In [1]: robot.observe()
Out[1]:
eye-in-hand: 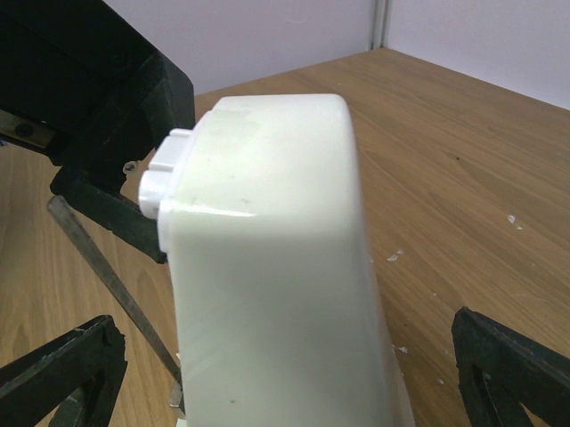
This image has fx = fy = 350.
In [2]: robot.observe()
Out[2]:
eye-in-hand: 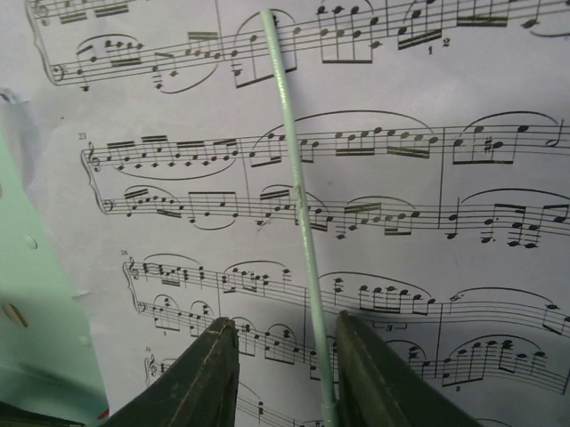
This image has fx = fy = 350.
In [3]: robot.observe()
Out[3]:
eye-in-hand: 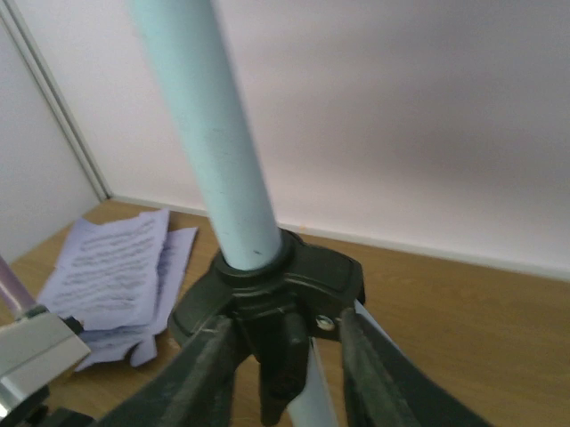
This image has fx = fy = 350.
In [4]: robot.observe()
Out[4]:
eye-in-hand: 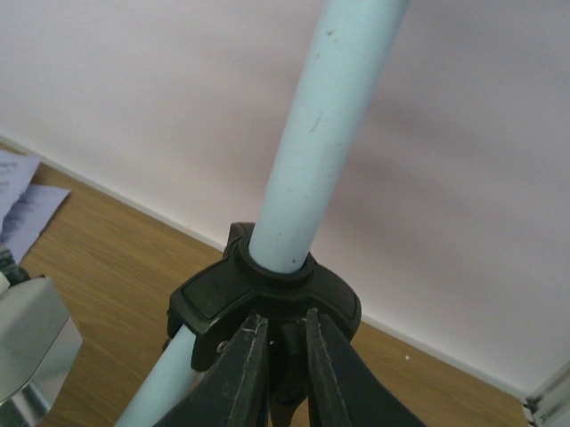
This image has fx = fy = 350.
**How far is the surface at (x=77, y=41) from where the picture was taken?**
21.2 inches.

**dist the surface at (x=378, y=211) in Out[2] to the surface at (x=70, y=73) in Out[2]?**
3.8 inches.

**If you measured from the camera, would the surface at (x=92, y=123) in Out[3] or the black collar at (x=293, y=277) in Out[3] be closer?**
The black collar at (x=293, y=277) in Out[3].

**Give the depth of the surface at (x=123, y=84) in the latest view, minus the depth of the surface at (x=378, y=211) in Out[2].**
18.3 inches.

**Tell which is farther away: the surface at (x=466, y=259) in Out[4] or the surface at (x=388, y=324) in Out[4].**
The surface at (x=388, y=324) in Out[4].

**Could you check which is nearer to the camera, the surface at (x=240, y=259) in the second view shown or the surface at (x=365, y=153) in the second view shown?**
The surface at (x=365, y=153) in the second view shown.

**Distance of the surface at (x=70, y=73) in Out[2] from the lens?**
4.0 inches.

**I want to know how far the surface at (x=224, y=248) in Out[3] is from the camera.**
4.2 inches.

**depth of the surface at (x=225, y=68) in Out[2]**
3.2 inches.

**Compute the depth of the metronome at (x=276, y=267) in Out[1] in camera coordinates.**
1.8 inches.

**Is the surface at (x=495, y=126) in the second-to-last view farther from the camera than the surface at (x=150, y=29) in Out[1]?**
No.

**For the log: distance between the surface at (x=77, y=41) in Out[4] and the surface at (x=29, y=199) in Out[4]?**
10.1 inches.

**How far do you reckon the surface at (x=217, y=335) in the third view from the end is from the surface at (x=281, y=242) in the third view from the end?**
1.2 inches.

